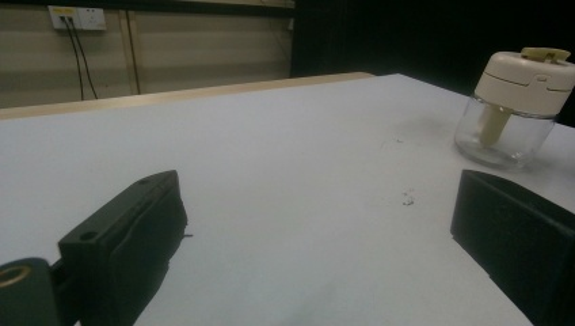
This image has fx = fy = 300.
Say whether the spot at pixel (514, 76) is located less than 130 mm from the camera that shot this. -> No
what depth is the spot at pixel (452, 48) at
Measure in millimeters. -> The spot at pixel (452, 48) sits about 784 mm away.
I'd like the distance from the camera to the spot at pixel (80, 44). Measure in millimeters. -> I'd say 1161 mm.
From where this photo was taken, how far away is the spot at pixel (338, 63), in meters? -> It's 1.365 m away.
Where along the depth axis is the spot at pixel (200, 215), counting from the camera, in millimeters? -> 221 mm from the camera.
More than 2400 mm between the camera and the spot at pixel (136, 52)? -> No
